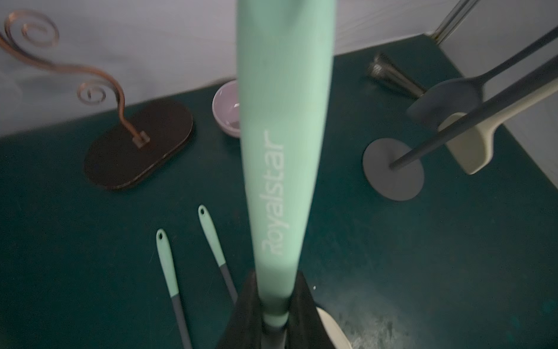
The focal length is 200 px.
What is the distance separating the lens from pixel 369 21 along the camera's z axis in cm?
49.1

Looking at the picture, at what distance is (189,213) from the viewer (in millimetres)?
373

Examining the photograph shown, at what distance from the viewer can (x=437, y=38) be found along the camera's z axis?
0.61 meters

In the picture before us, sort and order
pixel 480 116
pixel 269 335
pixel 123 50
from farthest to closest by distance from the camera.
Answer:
1. pixel 123 50
2. pixel 480 116
3. pixel 269 335

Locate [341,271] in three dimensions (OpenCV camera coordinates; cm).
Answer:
(11.5, 16.6, 37.0)

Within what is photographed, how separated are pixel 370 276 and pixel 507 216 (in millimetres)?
343

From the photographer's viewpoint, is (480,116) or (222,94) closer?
(480,116)

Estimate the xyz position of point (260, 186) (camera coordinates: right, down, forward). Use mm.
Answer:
(-5, 3, 53)

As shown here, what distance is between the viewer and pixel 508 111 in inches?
9.30

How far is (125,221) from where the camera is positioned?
1.171 feet

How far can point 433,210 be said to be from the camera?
42.6cm

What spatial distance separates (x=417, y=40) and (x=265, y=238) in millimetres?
781

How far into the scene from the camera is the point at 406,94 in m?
0.52

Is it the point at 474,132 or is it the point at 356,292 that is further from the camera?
the point at 356,292

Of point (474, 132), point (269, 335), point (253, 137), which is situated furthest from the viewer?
point (474, 132)

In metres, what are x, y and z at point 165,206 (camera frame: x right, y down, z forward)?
(-0.214, 0.056, 0.372)

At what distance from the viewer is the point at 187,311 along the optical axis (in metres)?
0.33

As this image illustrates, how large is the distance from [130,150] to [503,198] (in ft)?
2.61

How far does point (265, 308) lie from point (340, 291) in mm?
339

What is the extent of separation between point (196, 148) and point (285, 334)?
39.1 centimetres

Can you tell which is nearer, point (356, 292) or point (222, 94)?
point (356, 292)

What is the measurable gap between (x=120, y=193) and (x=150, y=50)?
247 mm

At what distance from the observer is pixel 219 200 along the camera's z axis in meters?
0.39
